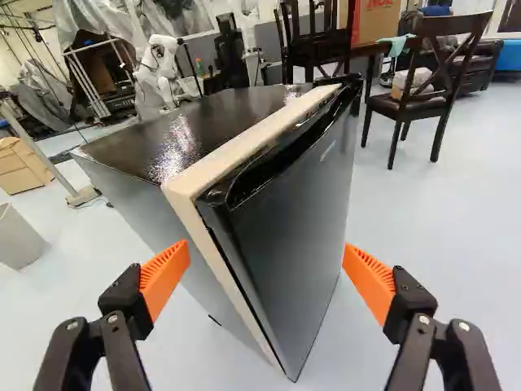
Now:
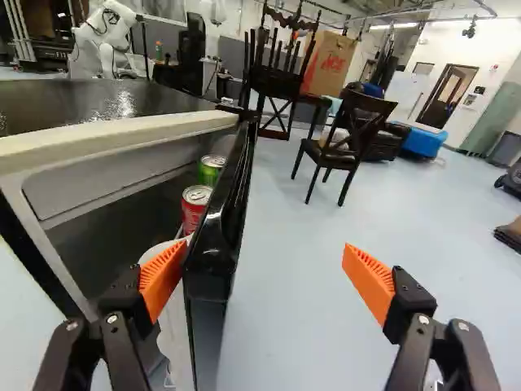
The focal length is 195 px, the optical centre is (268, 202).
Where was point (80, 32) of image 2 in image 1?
[141, 75]
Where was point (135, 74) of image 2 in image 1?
[190, 96]
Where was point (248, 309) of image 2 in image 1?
hidden
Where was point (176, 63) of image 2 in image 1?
[217, 72]
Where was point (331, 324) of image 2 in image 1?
[471, 298]
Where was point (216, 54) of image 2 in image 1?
[255, 45]
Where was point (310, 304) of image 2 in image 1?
[436, 278]
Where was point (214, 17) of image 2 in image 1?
[245, 7]
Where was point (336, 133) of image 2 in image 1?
[416, 75]
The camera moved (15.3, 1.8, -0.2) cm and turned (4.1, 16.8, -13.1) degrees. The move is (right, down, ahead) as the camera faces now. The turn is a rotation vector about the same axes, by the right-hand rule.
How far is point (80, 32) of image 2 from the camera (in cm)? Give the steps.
In image 1: (141, 75)
Lens distortion: too large to triangulate
Depth by eye ~ 156.8 cm
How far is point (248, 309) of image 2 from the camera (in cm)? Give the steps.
In image 1: hidden, so can't triangulate
Depth by eye ~ 86.3 cm
